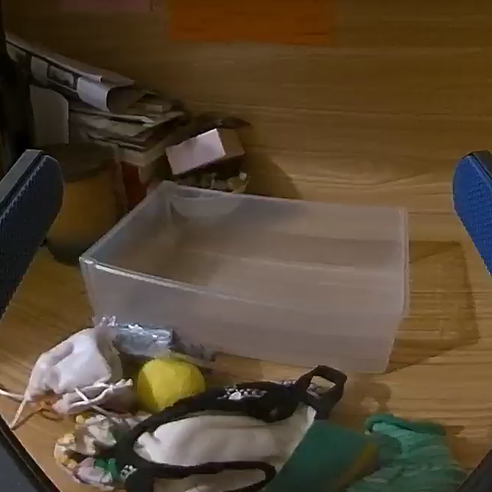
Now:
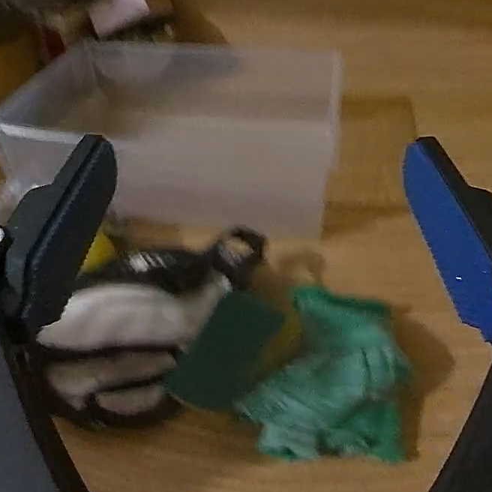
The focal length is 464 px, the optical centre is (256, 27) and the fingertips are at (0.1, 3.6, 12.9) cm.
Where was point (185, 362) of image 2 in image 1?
[276, 477]
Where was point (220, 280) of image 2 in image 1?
[306, 411]
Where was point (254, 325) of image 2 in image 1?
[338, 448]
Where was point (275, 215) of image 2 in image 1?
[349, 353]
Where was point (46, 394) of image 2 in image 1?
out of view
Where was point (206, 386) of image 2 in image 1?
out of view
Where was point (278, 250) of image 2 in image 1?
[351, 383]
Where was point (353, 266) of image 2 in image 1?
[414, 395]
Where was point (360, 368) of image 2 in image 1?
[425, 476]
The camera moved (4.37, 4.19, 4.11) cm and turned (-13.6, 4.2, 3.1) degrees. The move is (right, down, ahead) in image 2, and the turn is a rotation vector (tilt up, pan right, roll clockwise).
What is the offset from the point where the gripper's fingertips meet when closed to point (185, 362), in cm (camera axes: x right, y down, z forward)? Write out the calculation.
Match in image 1: (276, 477)
Lens distortion: too large to triangulate
Depth ~ 17.1 cm
Right of the camera ~ -3.2 cm
Down from the camera ~ 15.5 cm
From the fingertips = (right, down, depth) - fingertips = (-3.2, 15.5, 17.1) - (0.1, 3.6, 12.9) = (-3.3, 11.9, 4.2) cm
Between the fingers? no
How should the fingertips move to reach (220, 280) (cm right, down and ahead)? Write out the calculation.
Match in image 1: (306, 411)
Lens distortion: too large to triangulate
Depth ~ 22.3 cm
Right of the camera ~ -1.9 cm
Down from the camera ~ 13.7 cm
From the fingertips = (right, down, depth) - fingertips = (-1.9, 13.7, 22.3) - (0.1, 3.6, 12.9) = (-2.0, 10.1, 9.4) cm
Between the fingers? no
